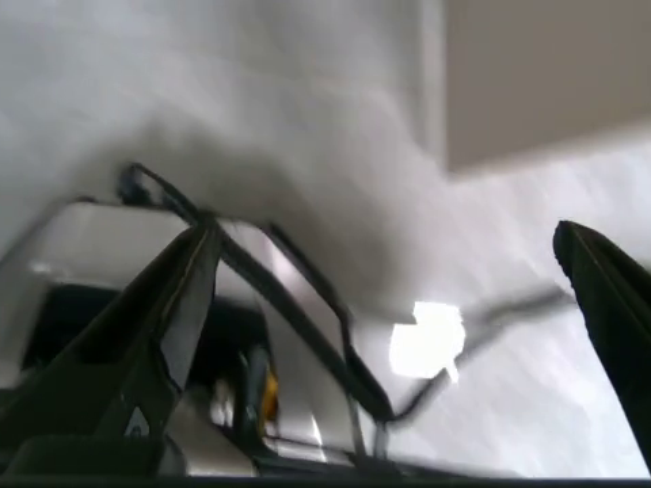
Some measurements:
What's the distance between pixel (x=452, y=373) and pixel (x=433, y=94)? Give it in cm. A rough figure will do. Reply in plain English.
Measured point to point, pixel (x=452, y=373) and pixel (x=433, y=94) are 46 cm apart.

Say the depth of pixel (x=543, y=258). Give it in cm. A rough figure will do. Reply in plain English.
Pixel (x=543, y=258) lies at roughly 68 cm from the camera.

depth of pixel (x=430, y=133)
Give it in cm. A rough figure will do. Reply in plain English.
The camera is separated from pixel (x=430, y=133) by 70 cm.

Please determine how far apart pixel (x=507, y=228) and pixel (x=430, y=133) are. Give it in cm. A rough figure will do. Reply in plain English.
As the crow flies, pixel (x=507, y=228) to pixel (x=430, y=133) is 19 cm.

Quick one: depth of pixel (x=497, y=224)? Give it in cm. A rough figure will do. Reply in plain English.
Measured from the camera, pixel (x=497, y=224) is 69 cm away.

